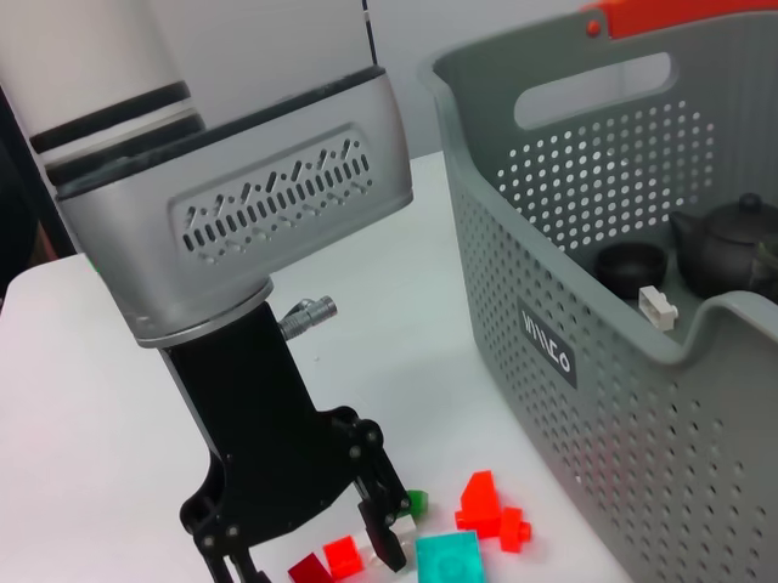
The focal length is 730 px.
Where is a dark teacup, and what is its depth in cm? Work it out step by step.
Pixel: (626, 264)
Edge pixels: (595, 271), (665, 271)
Apparent size = 665 − 595 = 70 px
True size ≈ 4.6 cm
Depth = focal length × true size / apparent size = 730 × 4.6 / 70 = 48.0 cm
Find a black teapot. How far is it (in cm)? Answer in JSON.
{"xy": [729, 249], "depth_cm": 47.1}
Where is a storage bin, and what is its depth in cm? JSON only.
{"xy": [547, 352], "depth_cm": 33.9}
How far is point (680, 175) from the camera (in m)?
0.52
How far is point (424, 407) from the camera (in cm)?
46.7
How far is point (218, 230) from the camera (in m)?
0.25
